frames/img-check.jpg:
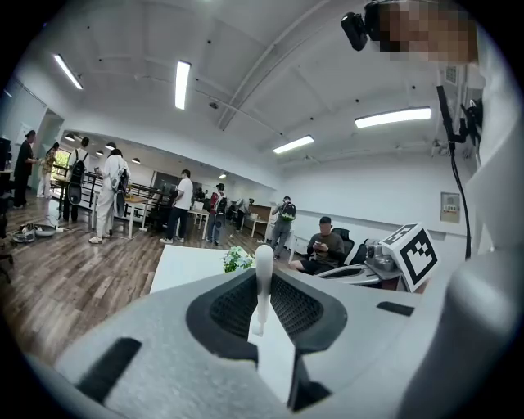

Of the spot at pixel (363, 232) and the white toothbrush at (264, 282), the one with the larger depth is the spot at pixel (363, 232).
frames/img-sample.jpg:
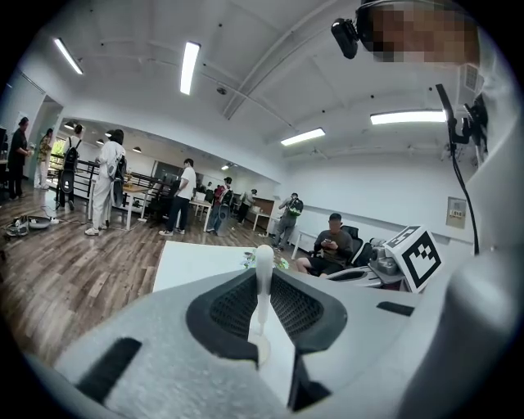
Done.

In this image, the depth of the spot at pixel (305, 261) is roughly 5.2 feet.
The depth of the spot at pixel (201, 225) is 11.4 feet.
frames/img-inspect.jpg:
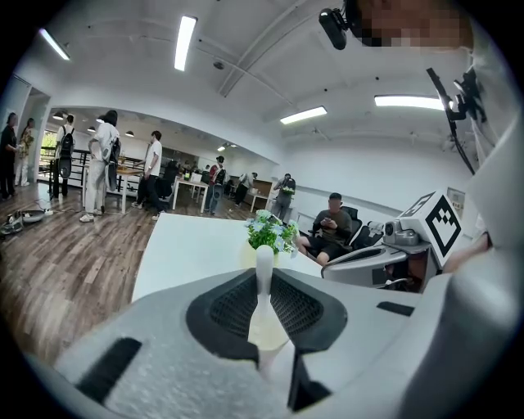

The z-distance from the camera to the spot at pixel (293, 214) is 13.2 feet.
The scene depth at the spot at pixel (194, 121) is 8.8 feet.
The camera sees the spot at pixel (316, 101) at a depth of 7.4 feet.
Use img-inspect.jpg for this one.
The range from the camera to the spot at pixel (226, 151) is 17.2 feet.
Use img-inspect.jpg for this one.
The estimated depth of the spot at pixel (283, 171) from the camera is 14.7 feet.
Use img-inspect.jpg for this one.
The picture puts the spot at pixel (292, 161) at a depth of 13.8 feet.
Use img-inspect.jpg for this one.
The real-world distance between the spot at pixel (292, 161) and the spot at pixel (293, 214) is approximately 6.3 feet.
